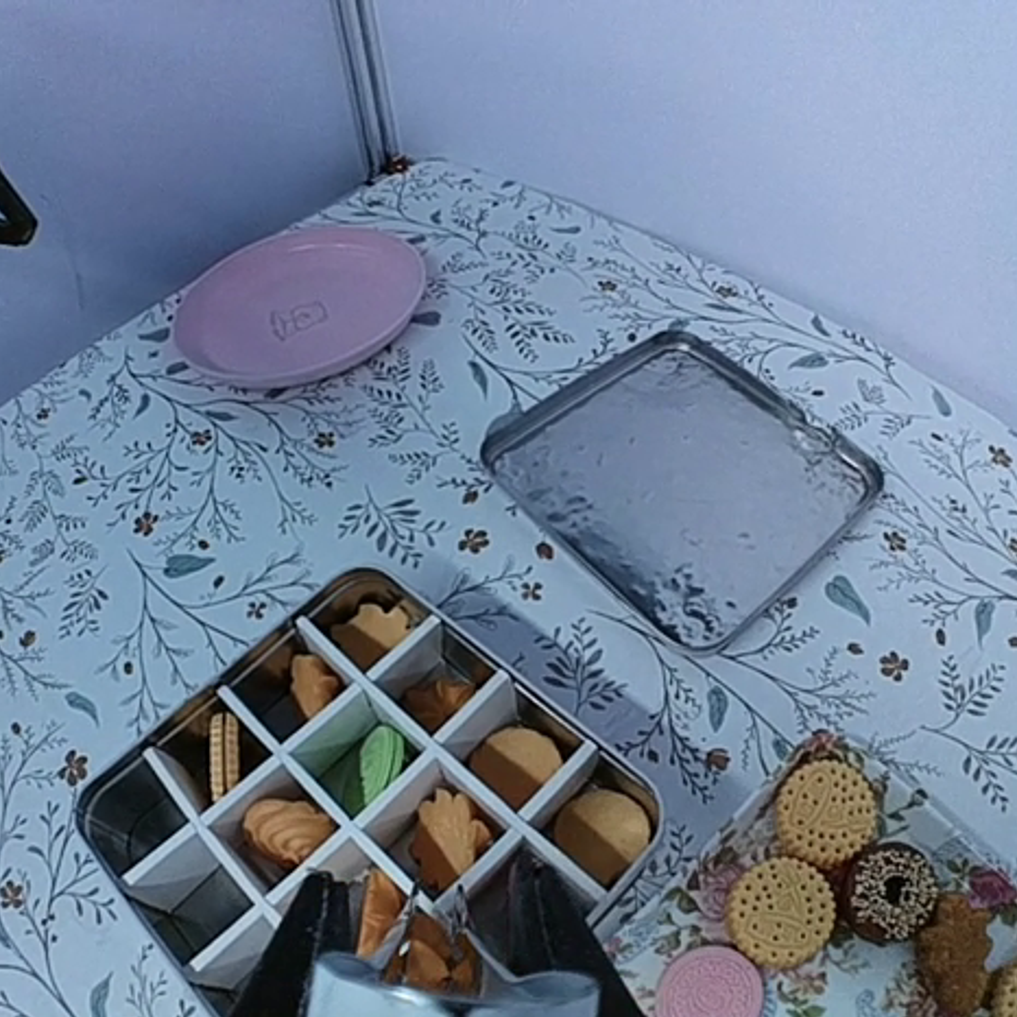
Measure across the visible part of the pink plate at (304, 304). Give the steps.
Physical size ~ 19.4 cm
Opposite edges: (179, 347), (422, 266)
Size in pixels = sqrt((422 - 179)**2 + (347 - 266)**2) = 256 px
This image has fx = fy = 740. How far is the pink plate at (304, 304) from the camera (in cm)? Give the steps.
Depth = focal length * physical size / size in pixels = 740 * 19.4 / 256 = 56.1 cm
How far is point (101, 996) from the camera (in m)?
0.27
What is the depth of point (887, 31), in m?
0.32
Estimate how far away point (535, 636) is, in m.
0.36
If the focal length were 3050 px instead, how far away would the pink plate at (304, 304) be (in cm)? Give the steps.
Depth = focal length * physical size / size in pixels = 3050 * 19.4 / 256 = 231.1 cm
